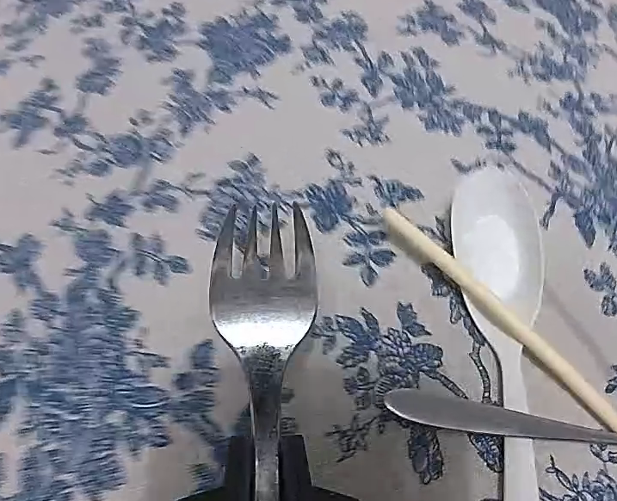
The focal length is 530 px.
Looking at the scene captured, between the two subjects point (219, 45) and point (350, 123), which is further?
point (219, 45)

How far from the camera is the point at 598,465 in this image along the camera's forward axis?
14.2cm

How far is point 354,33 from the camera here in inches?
10.98

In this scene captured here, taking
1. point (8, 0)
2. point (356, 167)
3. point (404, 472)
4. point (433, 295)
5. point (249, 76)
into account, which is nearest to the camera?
point (404, 472)

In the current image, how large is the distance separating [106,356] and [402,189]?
0.13 metres

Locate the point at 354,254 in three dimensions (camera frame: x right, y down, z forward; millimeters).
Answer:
(16, 1, 188)

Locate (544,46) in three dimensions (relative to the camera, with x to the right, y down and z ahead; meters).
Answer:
(0.144, -0.127, 0.284)

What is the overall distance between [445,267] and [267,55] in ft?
0.50

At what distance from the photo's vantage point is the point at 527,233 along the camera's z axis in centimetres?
17.8

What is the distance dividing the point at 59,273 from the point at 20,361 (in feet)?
0.12

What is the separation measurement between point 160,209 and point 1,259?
6.8cm

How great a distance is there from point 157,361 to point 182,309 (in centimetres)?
2.0

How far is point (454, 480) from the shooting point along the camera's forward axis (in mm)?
141

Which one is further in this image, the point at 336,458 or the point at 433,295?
the point at 433,295

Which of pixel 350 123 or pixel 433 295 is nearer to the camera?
pixel 433 295

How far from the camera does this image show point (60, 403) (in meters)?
0.15

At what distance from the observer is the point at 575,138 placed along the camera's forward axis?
23.2 cm

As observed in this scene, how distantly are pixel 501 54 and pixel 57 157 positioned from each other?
23.9 centimetres

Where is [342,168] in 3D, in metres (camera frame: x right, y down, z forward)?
(0.014, -0.033, 0.213)

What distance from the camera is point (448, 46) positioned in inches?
10.78

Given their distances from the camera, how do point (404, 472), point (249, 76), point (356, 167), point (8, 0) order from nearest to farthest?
point (404, 472) < point (356, 167) < point (249, 76) < point (8, 0)

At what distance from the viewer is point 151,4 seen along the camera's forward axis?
0.31 meters

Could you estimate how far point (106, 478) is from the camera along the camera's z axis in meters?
0.14
